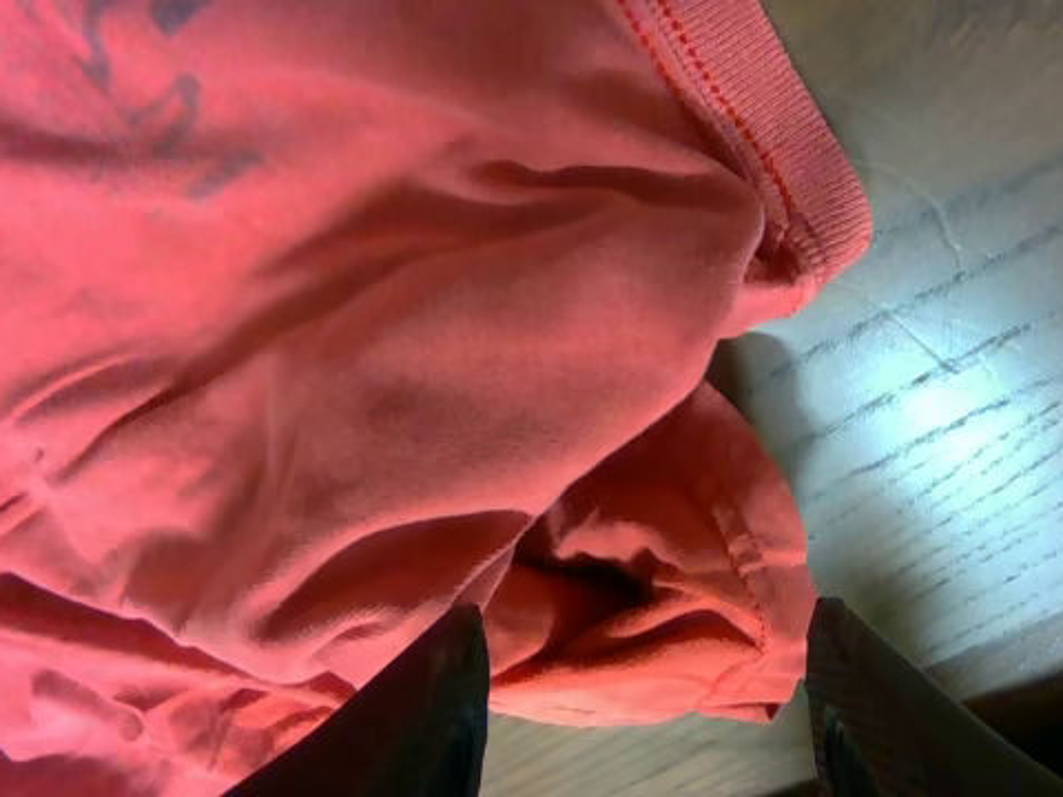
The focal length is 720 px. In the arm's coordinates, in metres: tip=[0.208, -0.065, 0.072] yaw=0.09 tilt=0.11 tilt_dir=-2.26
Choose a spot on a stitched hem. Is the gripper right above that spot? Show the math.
Stitched hem: pixel (716, 47)
Going straight down, the gripper lands at: (666, 428)
Error right in the image ≈ 0.006 m
Error up in the image ≈ 0.069 m
Image right, in the arm's axes = (cos(yaw), sin(yaw)) = (cos(0.09), sin(0.09)) = (0.996, 0.090)
Image up, in the arm's axes = (-sin(yaw), cos(yaw)) = (-0.090, 0.996)
Move = error right × image right + error up × image up = 0.006 × (0.996, 0.090) + 0.069 × (-0.090, 0.996) = (0.000, 0.069) m
New position = tip + move = (0.208, -0.065) + (0.000, 0.069) = (0.208, 0.004) m
Length of the move = √(0.000² + 0.069²) = 0.069 m
Lined up (within 0.02 m)? 0.069 ≥ 0.02, so no
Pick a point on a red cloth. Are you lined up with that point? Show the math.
Red cloth: pixel (366, 242)
Going straight down, the gripper lands at: (666, 428)
Error right in the image ≈ -0.067 m
Error up in the image ≈ 0.030 m
Image right, in the arm's axes = (cos(yaw), sin(yaw)) = (cos(0.09), sin(0.09)) = (0.996, 0.090)
Image up, in the arm's axes = (-sin(yaw), cos(yaw)) = (-0.090, 0.996)
Move = error right × image right + error up × image up = -0.067 × (0.996, 0.090) + 0.030 × (-0.090, 0.996) = (-0.069, 0.024) m
New position = tip + move = (0.208, -0.065) + (-0.069, 0.024) = (0.139, -0.041) m
Length of the move = √((-0.069)² + 0.024²) = 0.073 m
Lined up (within 0.02 m)? 0.073 ≥ 0.02, so no
